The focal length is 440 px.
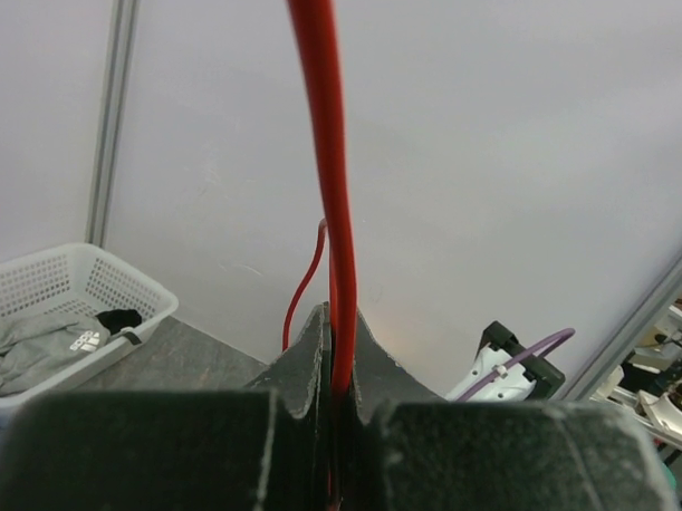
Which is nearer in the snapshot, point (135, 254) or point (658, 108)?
point (658, 108)

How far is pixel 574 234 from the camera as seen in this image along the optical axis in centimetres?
71.7

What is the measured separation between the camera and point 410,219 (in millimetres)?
779

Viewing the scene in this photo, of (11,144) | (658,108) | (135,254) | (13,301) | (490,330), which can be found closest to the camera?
(490,330)

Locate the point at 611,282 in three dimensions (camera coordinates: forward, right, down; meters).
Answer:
(0.729, 0.456, 0.046)

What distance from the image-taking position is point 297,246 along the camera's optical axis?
33.61 inches

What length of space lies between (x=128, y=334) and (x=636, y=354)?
102.2 centimetres

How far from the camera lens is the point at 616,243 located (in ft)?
2.31

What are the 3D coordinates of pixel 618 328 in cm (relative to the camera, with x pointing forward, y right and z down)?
(74.8, 48.2, 12.7)

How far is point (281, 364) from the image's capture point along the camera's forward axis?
3.60 inches

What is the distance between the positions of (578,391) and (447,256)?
35.0 cm

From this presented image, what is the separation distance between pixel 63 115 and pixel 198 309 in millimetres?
454

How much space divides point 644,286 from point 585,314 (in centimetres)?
10.1

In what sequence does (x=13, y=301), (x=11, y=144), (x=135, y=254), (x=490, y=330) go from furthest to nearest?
(x=135, y=254) > (x=13, y=301) > (x=11, y=144) > (x=490, y=330)

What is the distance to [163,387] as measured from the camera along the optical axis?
0.78 metres

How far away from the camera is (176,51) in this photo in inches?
30.71

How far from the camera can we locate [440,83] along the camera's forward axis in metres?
0.69

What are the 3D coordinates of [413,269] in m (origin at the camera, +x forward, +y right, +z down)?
(0.809, 0.134, 0.026)

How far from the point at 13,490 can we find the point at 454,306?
2.704ft

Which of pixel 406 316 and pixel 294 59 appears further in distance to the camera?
pixel 406 316

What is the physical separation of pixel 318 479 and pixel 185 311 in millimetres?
989

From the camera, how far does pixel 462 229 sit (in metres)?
0.76
